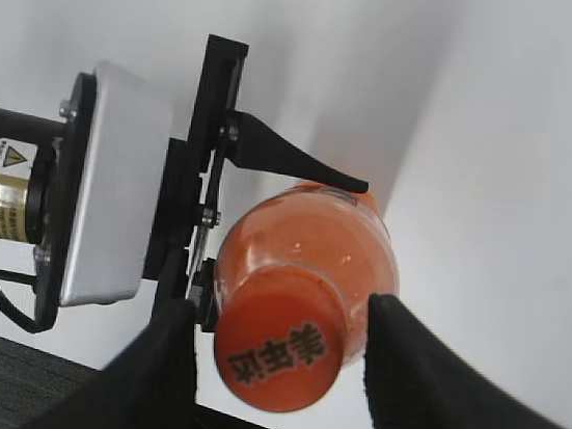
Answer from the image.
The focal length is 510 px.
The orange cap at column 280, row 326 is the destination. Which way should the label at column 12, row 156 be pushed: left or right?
Right

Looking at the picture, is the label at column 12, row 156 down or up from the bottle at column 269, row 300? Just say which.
Up

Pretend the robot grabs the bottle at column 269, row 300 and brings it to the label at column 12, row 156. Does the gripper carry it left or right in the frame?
Left

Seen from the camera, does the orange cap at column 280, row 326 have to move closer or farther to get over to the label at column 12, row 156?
Farther

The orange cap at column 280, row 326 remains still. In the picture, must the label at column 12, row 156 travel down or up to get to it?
Down

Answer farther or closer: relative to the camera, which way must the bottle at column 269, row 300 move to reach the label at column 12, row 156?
Farther

